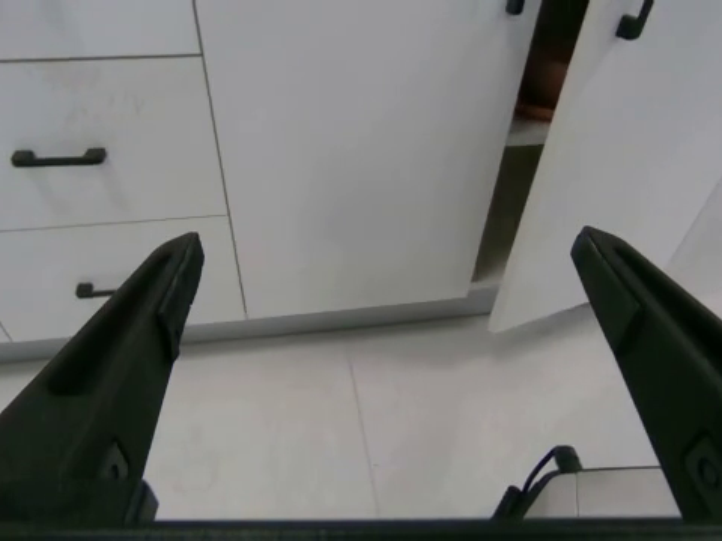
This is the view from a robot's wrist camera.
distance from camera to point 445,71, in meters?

Measured from the camera, point 445,71 is 0.606 meters away.

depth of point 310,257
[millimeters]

The camera is separated from point 310,257 by 745 millimeters.

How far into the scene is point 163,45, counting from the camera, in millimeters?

The range from the camera to point 163,45 is 529 millimeters.

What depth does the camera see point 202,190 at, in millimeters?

The camera sees point 202,190 at a depth of 642 millimeters.

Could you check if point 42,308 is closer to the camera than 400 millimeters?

No.

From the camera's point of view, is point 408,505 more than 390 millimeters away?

Yes.

